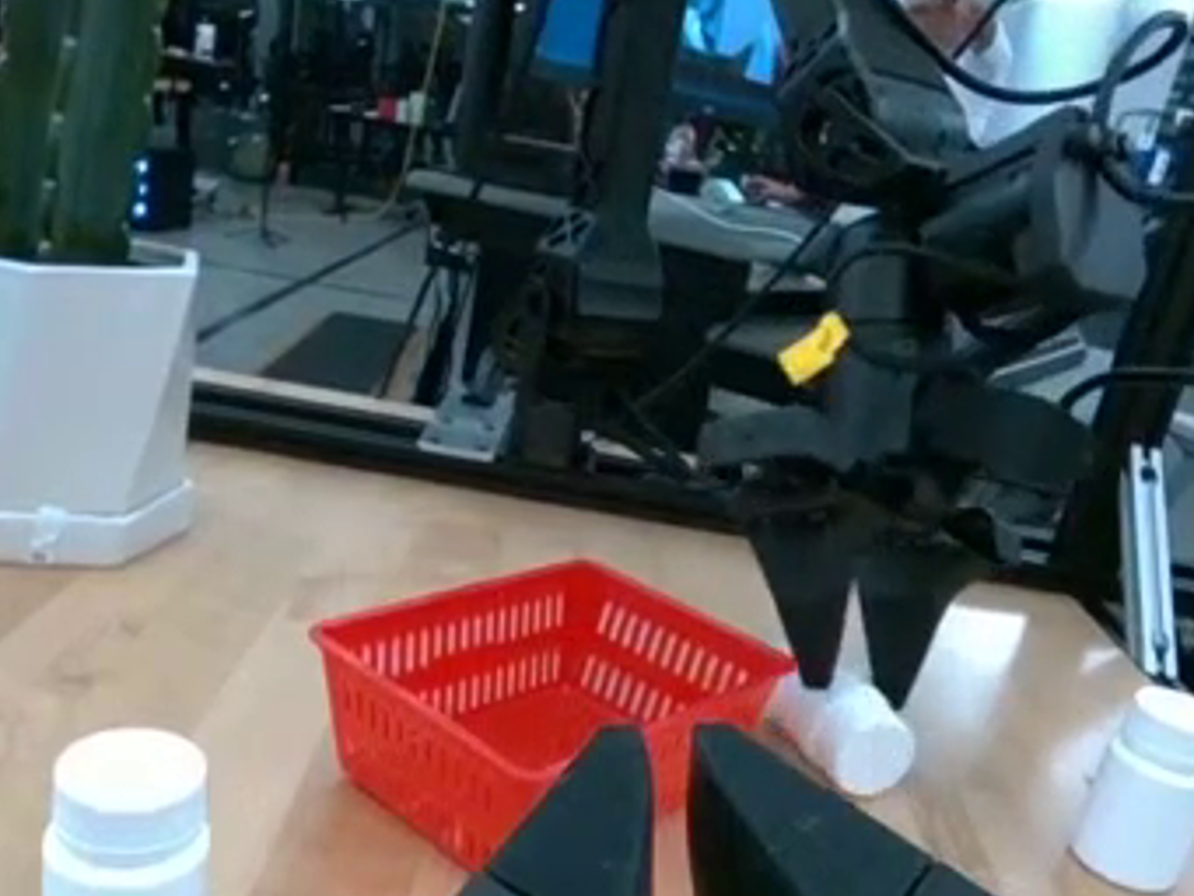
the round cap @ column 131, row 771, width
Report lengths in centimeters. Looks like 3.4 cm.
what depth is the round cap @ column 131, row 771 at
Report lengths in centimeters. 27.8 cm or so.
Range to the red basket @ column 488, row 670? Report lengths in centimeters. 46.8 cm or so.
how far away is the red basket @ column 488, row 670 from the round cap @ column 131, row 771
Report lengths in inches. It's about 8.1 in.
